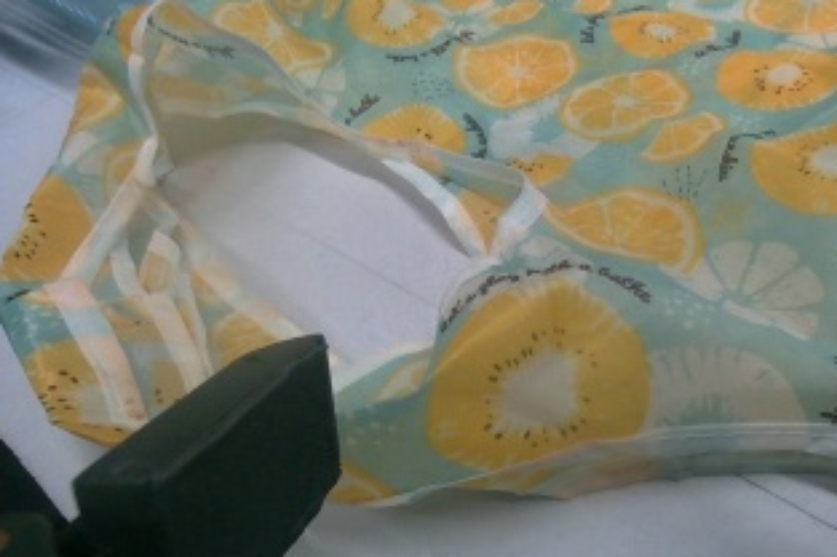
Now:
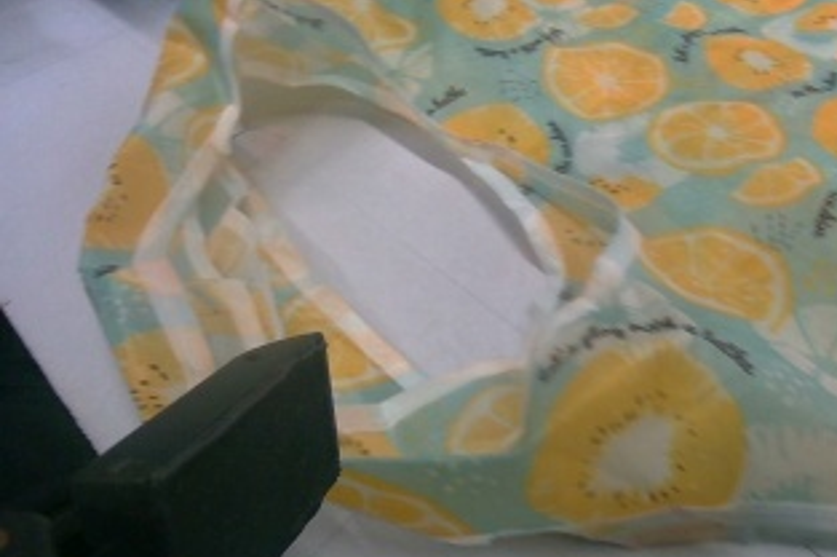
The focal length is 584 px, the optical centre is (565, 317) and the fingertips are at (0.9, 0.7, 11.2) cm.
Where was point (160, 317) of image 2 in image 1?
[70, 329]
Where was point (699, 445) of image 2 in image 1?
[602, 376]
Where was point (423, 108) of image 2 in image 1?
[341, 118]
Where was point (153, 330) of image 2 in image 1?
[63, 341]
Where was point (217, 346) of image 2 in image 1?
[138, 352]
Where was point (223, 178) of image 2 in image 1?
[152, 211]
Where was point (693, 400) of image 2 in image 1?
[592, 332]
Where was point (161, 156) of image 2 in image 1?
[81, 193]
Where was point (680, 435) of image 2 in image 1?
[582, 368]
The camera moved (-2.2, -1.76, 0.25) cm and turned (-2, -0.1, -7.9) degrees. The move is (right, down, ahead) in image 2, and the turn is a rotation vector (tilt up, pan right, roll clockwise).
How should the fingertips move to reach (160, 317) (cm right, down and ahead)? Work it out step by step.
Same point in image 1: (70, 329)
Lens distortion: small
With the camera's turn undone = (70, 329) rotated by (2, 0.1, 7.9) degrees = (75, 241)
Parallax in x = 75 - 160 = -85 px
Pixels from centre = 75 - 565 = -490 px
Depth = (focal length * move right - pixels from centre * move ahead) / parallax = (584 * (-2.2) - (-490) * 0.25) / (-85) = (-1284.8 - (-122.5)) / (-85) = -1162.3 / (-85) = 13.7 cm
Right of the camera: about -9.7 cm
Down from the camera: about 0.0 cm
Offset = (right, down, depth) - fingertips = (-9.7, 0.0, 13.7) - (0.9, 0.7, 11.2) = (-10.6, -0.7, 2.5) cm
Would closing now pinch that exact spot? no
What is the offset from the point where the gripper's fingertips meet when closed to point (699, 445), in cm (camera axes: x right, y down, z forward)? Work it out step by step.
Same point in image 1: (602, 376)
Lens distortion: small
With the camera's turn undone = (602, 376) rotated by (2, 0.1, 7.9) degrees = (596, 360)
Parallax in x = 596 - 699 = -103 px
Pixels from centre = 596 - 565 = 31 px
Depth = (focal length * move right - pixels from centre * move ahead) / parallax = (584 * (-2.2) - 31 * 0.25) / (-103) = (-1284.8 - 7.75) / (-103) = -1292.55 / (-103) = 12.5 cm
Right of the camera = (x - centre x) * depth / focal length = (699 - 565) * 12.5 / 584 = 2.9 cm
Down from the camera = (y - centre y) * depth / focal length = (445 - 317) * 12.5 / 584 = 2.7 cm
Offset = (right, down, depth) - fingertips = (2.9, 2.7, 12.5) - (0.9, 0.7, 11.2) = (2.0, 2.0, 1.3) cm
Would closing now pinch that exact spot? no
